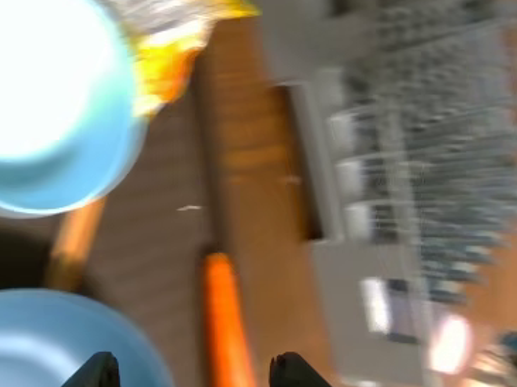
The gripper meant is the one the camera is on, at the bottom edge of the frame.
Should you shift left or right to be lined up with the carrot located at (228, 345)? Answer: right
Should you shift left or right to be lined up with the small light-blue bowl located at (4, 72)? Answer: left
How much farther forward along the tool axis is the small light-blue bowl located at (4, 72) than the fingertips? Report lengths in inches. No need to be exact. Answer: about 7 inches
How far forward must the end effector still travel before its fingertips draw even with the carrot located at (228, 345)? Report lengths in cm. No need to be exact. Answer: about 19 centimetres
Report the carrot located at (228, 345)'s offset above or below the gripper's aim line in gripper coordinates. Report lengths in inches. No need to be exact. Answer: down by 7 inches
